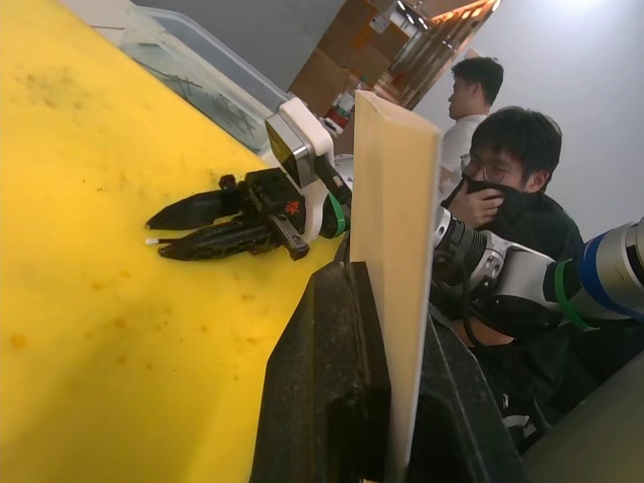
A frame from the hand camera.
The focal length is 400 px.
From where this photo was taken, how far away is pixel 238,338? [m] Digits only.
0.239
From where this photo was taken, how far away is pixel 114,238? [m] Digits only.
0.234
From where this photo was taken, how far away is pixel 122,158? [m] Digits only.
0.292
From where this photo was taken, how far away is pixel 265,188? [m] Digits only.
0.286
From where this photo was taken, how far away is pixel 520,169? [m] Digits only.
0.929
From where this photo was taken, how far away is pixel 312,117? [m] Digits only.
0.252
